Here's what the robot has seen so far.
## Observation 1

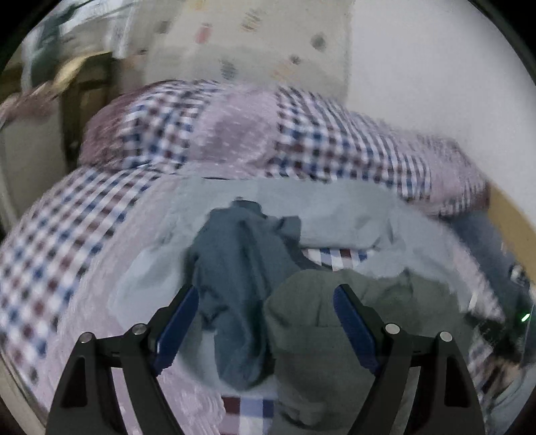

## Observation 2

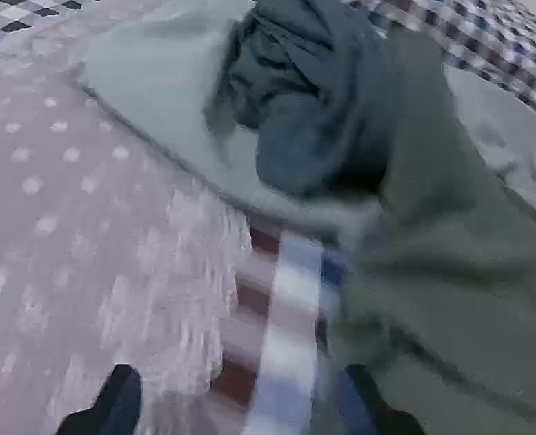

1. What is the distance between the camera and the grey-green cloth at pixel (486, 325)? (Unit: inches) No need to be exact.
9 in.
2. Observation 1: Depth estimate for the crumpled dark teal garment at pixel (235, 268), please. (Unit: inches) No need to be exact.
7 in.
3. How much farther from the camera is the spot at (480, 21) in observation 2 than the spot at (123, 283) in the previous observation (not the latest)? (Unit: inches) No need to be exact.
16 in.
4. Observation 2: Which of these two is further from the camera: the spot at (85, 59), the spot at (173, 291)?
The spot at (85, 59).
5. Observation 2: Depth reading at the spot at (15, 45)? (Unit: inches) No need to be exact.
10 in.
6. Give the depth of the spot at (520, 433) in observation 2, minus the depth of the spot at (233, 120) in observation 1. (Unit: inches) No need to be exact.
-11 in.
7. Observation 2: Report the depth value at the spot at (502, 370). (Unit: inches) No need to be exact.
9 in.
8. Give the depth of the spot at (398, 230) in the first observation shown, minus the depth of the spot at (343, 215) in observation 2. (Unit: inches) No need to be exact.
9 in.
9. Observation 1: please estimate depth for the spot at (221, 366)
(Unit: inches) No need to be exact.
7 in.
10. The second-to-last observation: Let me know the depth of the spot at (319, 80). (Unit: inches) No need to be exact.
30 in.
